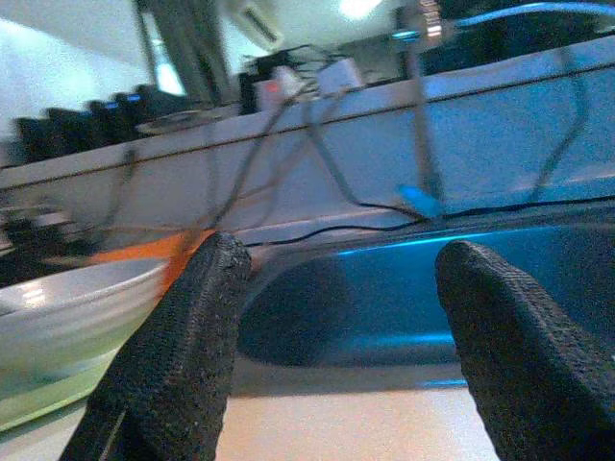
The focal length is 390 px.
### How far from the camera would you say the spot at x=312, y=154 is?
Maybe 63.9 centimetres.

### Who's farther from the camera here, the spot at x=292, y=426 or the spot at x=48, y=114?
It's the spot at x=48, y=114.

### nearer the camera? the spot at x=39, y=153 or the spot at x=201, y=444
The nearer one is the spot at x=201, y=444.

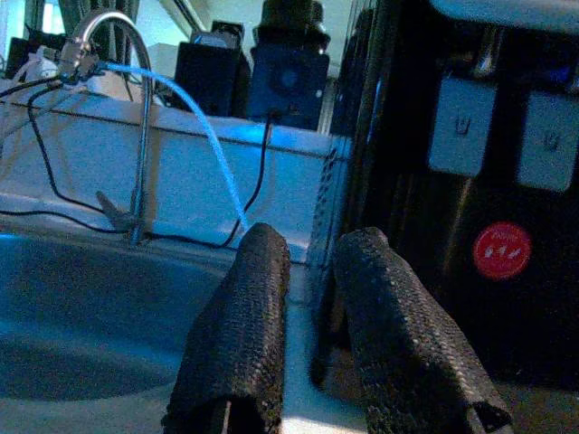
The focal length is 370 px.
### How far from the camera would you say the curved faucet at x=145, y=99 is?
Maybe 52.8 centimetres.

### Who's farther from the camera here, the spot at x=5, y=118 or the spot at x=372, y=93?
It's the spot at x=5, y=118.

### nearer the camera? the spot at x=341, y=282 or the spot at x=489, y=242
The nearer one is the spot at x=341, y=282.

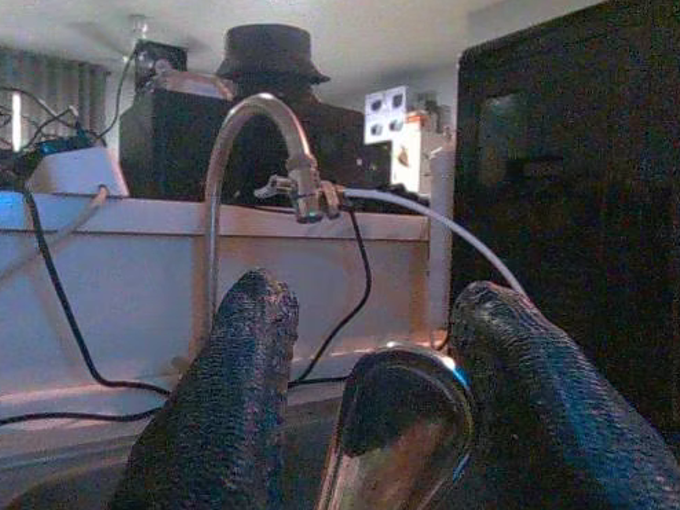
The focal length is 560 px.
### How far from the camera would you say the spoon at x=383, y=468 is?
Maybe 9.0 centimetres.

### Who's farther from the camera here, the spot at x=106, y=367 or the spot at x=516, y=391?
It's the spot at x=106, y=367.

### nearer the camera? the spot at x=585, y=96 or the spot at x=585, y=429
The nearer one is the spot at x=585, y=429.

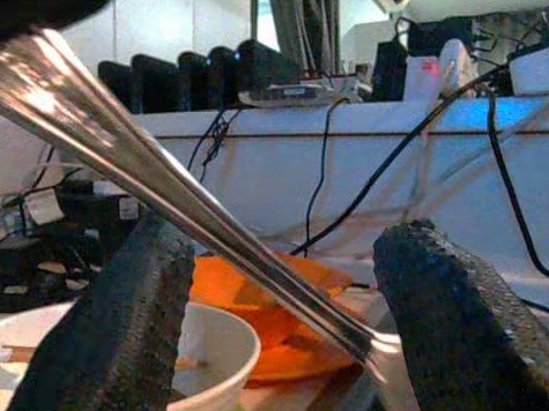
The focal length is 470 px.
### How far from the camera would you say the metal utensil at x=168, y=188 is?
Maybe 7.4 centimetres.

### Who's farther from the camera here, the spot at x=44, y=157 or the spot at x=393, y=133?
It's the spot at x=44, y=157.

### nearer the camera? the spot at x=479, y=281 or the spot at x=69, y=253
The nearer one is the spot at x=479, y=281.

